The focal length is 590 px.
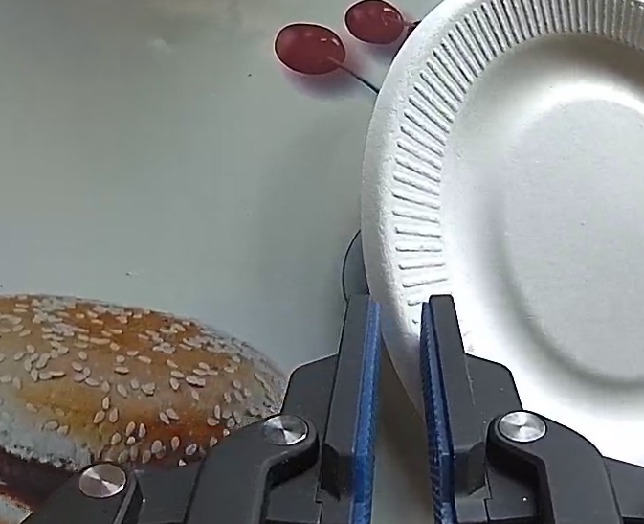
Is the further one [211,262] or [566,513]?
[211,262]

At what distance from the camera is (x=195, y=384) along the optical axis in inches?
5.11

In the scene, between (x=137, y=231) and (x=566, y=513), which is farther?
(x=137, y=231)

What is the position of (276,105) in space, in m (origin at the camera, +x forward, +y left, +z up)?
(0.154, 0.013, 0.041)

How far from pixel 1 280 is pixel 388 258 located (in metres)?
0.090

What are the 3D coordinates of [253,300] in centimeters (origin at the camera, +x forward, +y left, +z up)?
(13.9, 1.6, -0.9)

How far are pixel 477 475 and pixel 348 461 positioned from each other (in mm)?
18

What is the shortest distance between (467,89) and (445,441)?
10.3 cm

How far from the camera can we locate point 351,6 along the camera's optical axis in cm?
17.0

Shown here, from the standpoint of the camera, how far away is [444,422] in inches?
3.40

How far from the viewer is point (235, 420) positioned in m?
0.130

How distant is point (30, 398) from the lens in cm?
11.9

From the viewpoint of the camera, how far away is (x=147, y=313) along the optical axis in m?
0.131

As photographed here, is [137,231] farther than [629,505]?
Yes

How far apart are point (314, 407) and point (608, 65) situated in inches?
6.09

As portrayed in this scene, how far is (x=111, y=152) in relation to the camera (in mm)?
138

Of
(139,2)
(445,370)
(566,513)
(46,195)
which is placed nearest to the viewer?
(566,513)

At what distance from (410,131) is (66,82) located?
0.091 m

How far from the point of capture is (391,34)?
6.75 inches

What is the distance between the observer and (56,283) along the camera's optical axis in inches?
4.99

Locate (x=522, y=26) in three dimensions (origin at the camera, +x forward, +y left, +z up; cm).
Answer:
(16.0, -6.0, 7.0)

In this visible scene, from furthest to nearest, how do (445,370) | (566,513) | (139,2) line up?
1. (139,2)
2. (445,370)
3. (566,513)

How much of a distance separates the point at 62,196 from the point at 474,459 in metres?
0.108
